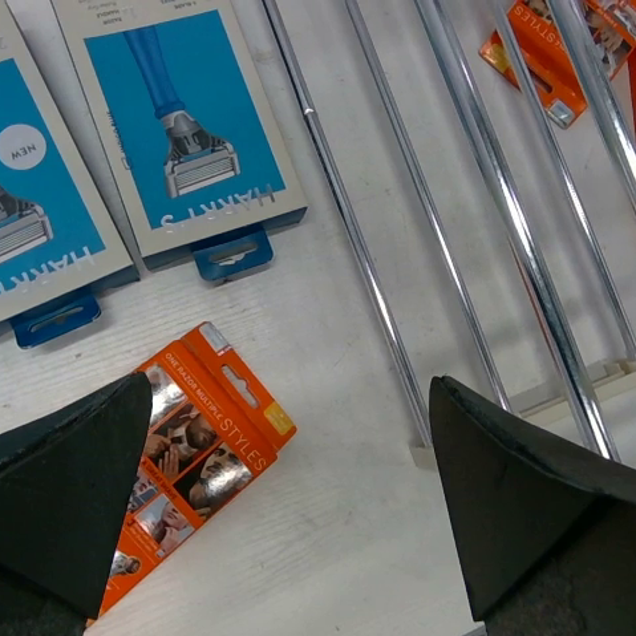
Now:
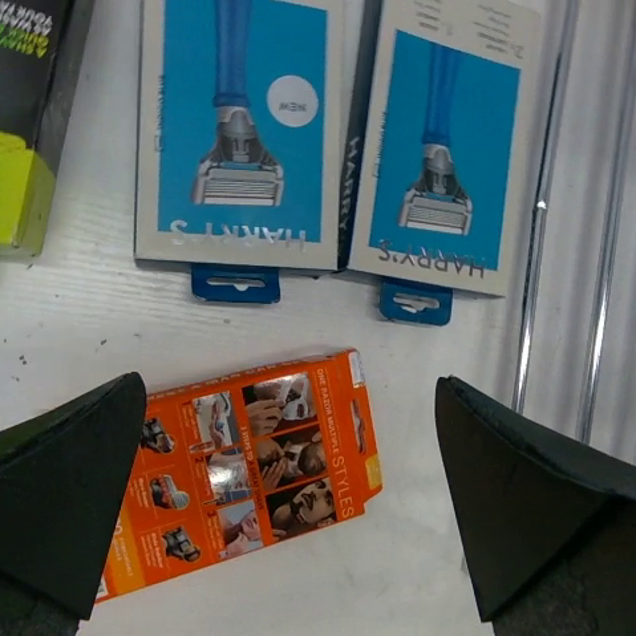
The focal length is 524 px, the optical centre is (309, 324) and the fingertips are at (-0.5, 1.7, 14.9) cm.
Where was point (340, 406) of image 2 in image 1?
[207, 377]
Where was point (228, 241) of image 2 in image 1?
[23, 289]
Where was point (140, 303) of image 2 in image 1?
out of view
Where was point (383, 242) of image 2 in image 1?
[164, 219]
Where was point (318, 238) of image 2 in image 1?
[101, 246]
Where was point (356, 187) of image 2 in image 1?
[115, 187]
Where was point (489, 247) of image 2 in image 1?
[268, 172]
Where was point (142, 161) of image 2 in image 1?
out of view
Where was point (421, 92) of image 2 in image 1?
[134, 77]
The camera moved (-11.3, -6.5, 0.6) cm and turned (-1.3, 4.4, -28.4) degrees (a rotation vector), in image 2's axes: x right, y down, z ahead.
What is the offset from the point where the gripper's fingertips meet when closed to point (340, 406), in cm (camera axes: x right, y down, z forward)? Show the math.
In image 1: (207, 377)
Lens distortion: small
Corrected for the turn = (207, 377) rotated by (1.3, -4.4, 28.4) degrees = (156, 301)
Shift in x = 156 - 340 = -184 px
Pixels from centre = 156 - 309 = -153 px
Depth = (focal length * move right - pixels from centre * move ahead) / shift = (524 * (-11.3) - (-153) * 0.6) / (-184) = (-5921.2 - (-91.8)) / (-184) = -5829.4 / (-184) = 31.7 cm
Right of the camera = (x - centre x) * depth / focal length = (340 - 309) * 31.7 / 524 = 1.9 cm
Down from the camera = (y - centre y) * depth / focal length = (406 - 324) * 31.7 / 524 = 5.0 cm
Offset = (right, down, depth) - fingertips = (1.9, 5.0, 31.7) - (-0.5, 1.7, 14.9) = (2.4, 3.3, 16.8) cm
If I closed now, would that point be between the fingertips? no
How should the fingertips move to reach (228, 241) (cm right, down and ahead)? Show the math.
In image 1: (23, 289)
Lens distortion: small
Corrected for the turn = (23, 289) rotated by (1.3, -4.4, 28.4) degrees = (26, 127)
Shift in x = 26 - 228 = -202 px
Pixels from centre = 26 - 309 = -283 px
Depth = (focal length * move right - pixels from centre * move ahead) / shift = (524 * (-11.3) - (-283) * 0.6) / (-202) = (-5921.2 - (-169.8)) / (-202) = -5751.4 / (-202) = 28.5 cm
Right of the camera = (x - centre x) * depth / focal length = (228 - 309) * 28.5 / 524 = -4.4 cm
Down from the camera = (y - centre y) * depth / focal length = (241 - 324) * 28.5 / 524 = -4.5 cm
Offset = (right, down, depth) - fingertips = (-4.4, -4.5, 28.5) - (-0.5, 1.7, 14.9) = (-3.9, -6.2, 13.6) cm
If I closed now, would that point be between the fingertips? no
